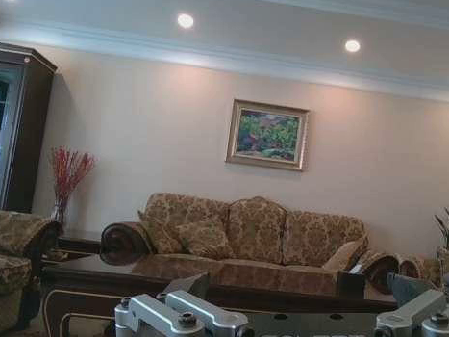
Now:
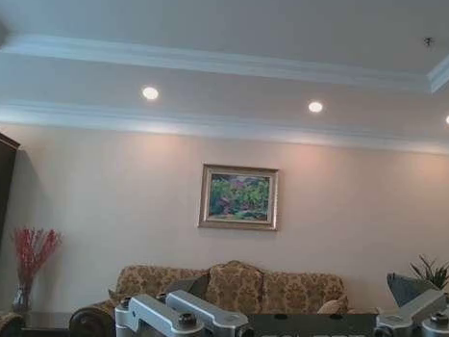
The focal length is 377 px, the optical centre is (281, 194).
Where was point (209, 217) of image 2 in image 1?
[236, 152]
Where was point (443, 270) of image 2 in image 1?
out of view
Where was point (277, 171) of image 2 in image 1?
[307, 112]
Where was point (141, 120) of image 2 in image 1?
[175, 51]
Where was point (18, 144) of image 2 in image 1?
[56, 68]
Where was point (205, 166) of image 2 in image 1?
[235, 101]
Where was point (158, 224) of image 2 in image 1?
[186, 156]
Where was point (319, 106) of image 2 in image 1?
[356, 45]
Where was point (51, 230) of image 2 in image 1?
[85, 153]
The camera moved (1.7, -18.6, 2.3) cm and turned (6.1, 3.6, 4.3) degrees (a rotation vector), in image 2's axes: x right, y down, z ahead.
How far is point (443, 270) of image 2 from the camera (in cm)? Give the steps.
Match in image 1: out of view, so can't triangulate
Depth ≈ 343.7 cm
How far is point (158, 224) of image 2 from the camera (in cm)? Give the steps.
Match in image 1: (186, 156)
Lens distortion: small
With the camera's turn undone = (186, 156) rotated by (-6.1, -3.6, -4.3) degrees = (160, 204)
Disparity in y = 204 − 224 = -20 px
Pixels from centre = 204 − 194 = 10 px
Depth = (focal length × move down − pixels from centre × move ahead) ÷ disparity = (377 × (-18.6) − 10 × 2.3) ÷ (-20) = (-7012.2 − 23) ÷ (-20) = -7035.2 ÷ (-20) = 351.8 cm
